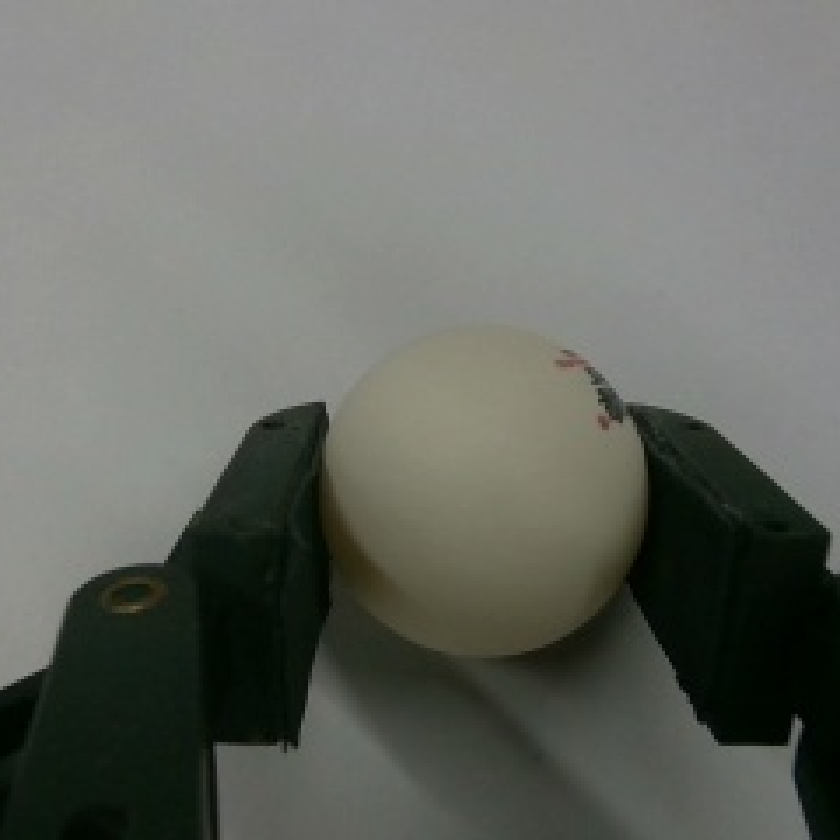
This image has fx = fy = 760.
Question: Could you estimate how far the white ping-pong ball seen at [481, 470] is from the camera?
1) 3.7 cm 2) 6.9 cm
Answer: 2)

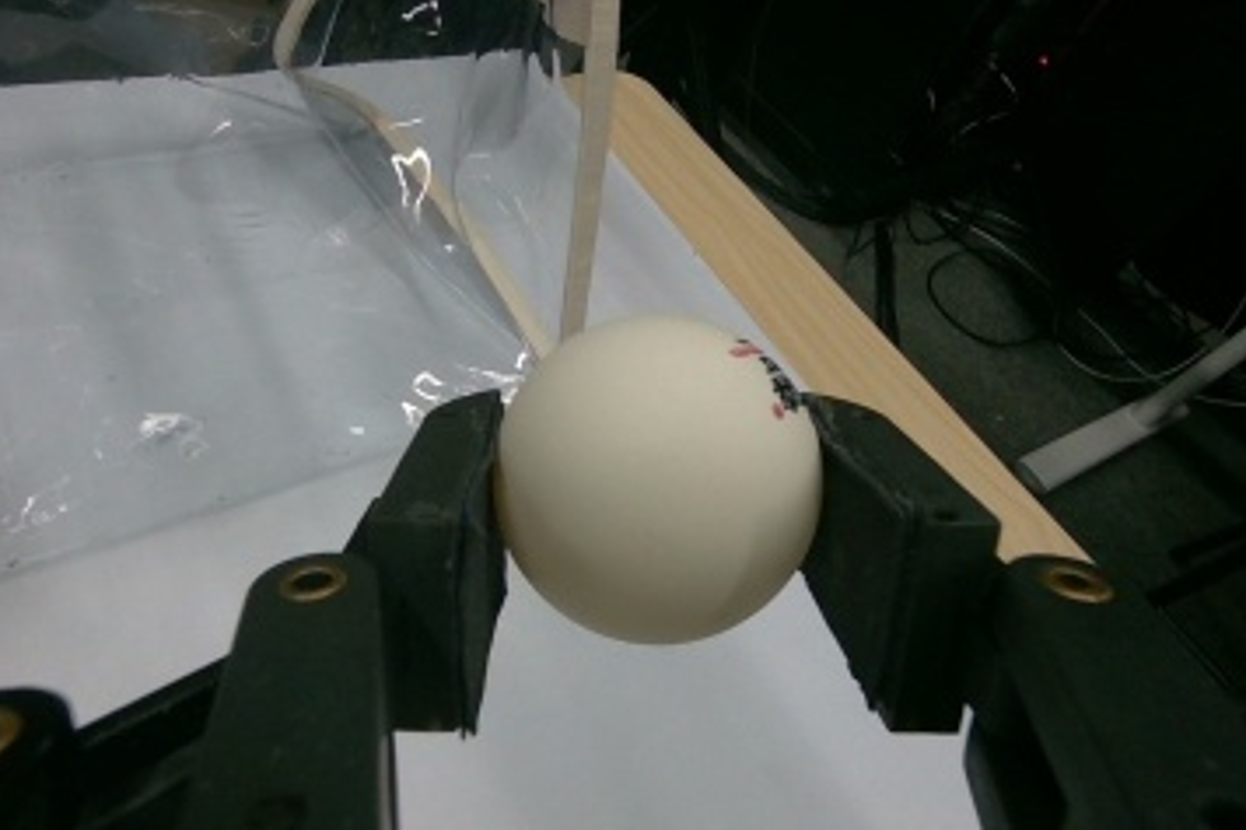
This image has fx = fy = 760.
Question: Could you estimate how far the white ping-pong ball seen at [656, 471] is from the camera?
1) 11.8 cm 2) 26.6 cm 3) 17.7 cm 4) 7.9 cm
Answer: 4)

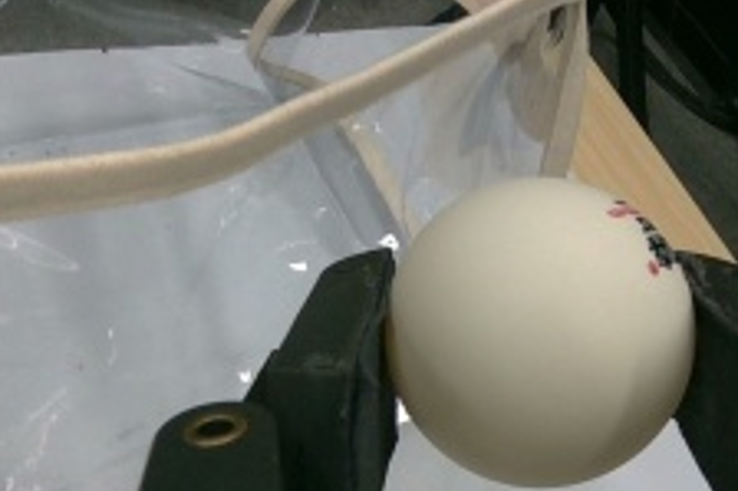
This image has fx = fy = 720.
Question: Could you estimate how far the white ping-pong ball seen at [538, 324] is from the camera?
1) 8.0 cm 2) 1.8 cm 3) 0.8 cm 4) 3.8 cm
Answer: 1)

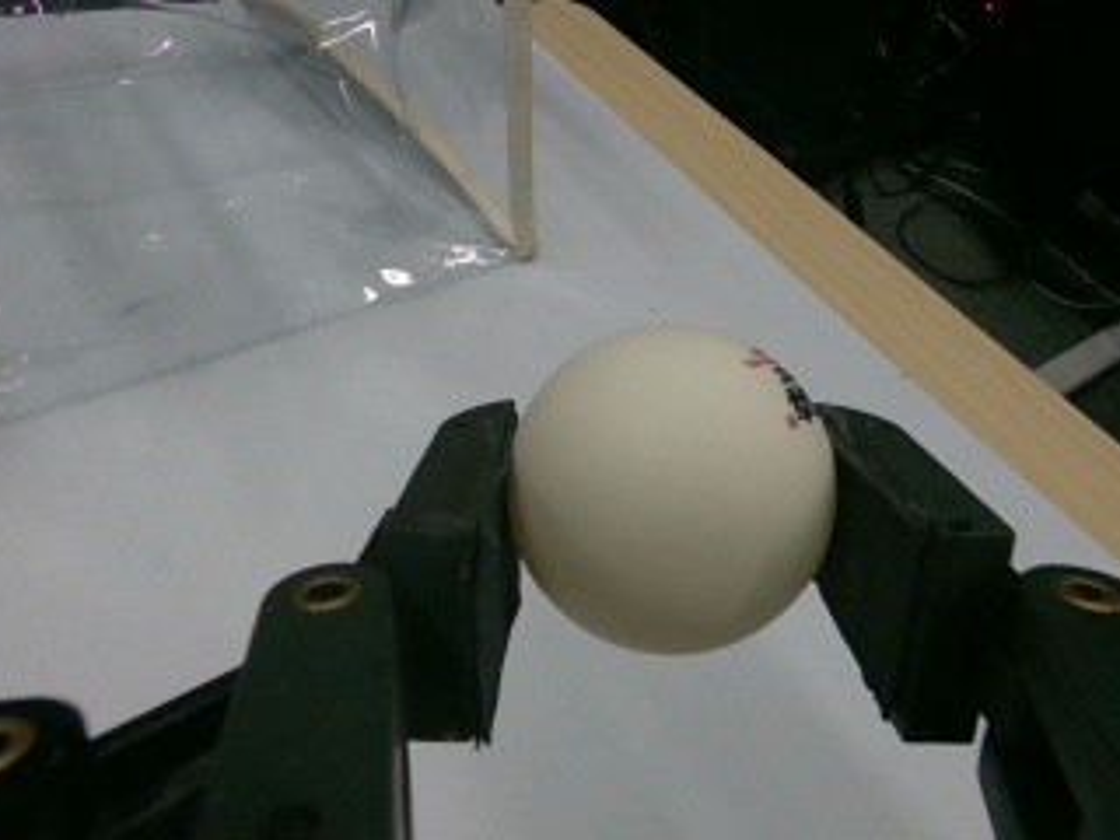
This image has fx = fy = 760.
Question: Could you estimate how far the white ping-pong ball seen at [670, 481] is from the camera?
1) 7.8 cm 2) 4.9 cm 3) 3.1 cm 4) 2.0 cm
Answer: 1)

